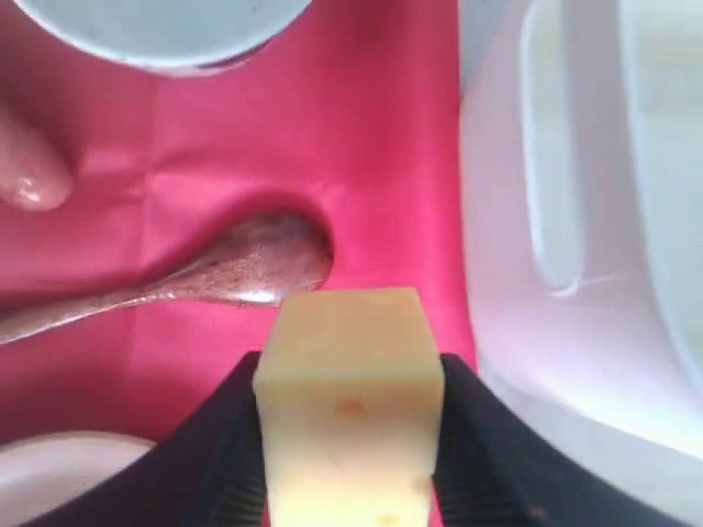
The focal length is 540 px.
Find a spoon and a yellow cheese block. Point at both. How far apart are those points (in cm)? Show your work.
Spoon: pixel (275, 255), depth ~ 21.7 cm
Yellow cheese block: pixel (349, 376), depth ~ 9.2 cm
Difference across the image ~ 3.4 cm
Depth difference = 21.7 - 9.2 = 12.5 cm
Straight-line distance = sqrt(difference across the image**2 + depth difference**2) = sqrt(3.4**2 + 12.5**2) = 13.0 cm
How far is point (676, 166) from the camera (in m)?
0.26
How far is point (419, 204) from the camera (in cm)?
23.0
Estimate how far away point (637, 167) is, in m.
0.10
